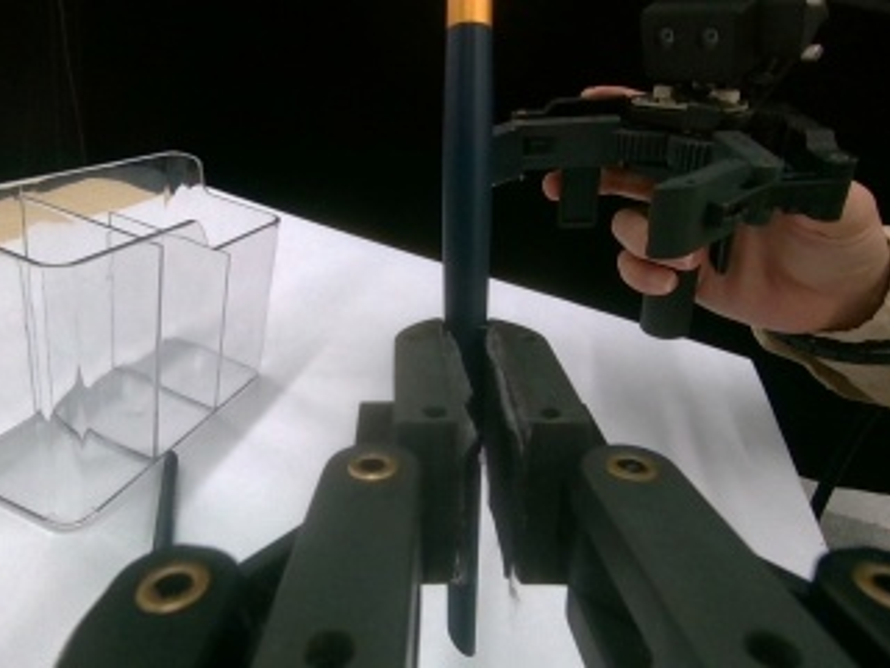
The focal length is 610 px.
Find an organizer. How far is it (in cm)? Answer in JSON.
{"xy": [87, 271], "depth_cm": 17.0}
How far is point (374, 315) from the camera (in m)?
0.395
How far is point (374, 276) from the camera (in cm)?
45.1
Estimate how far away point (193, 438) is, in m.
0.259
